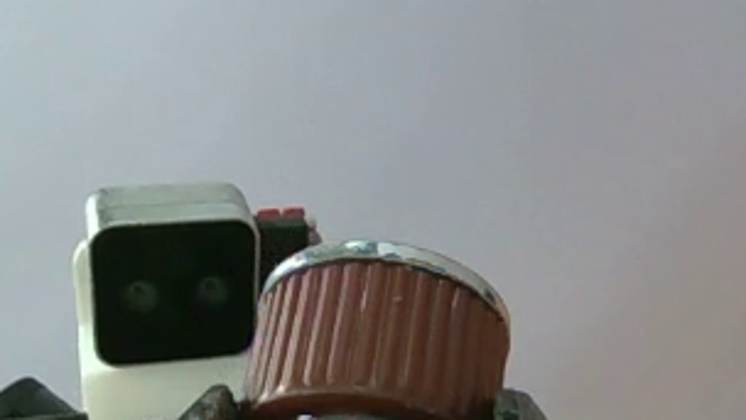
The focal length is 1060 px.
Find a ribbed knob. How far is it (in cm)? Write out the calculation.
Pixel: (379, 335)
Edges: (259, 320), (505, 369)
Apparent size = √((505 − 259)² + (369 − 320)²) = 251 px
Real size ≈ 3.4 cm
Distance = focal length × real size / apparent size = 1060 × 3.4 / 251 = 14.4 cm
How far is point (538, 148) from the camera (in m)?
0.890
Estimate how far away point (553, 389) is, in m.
0.879
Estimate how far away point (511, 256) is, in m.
0.881
